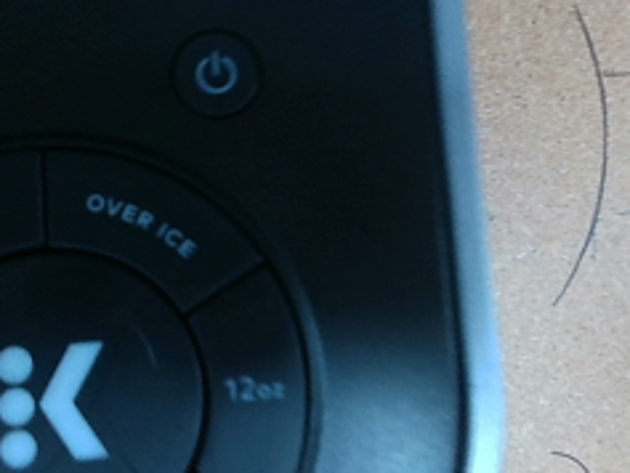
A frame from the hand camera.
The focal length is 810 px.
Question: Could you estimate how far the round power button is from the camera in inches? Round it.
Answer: 4 inches.

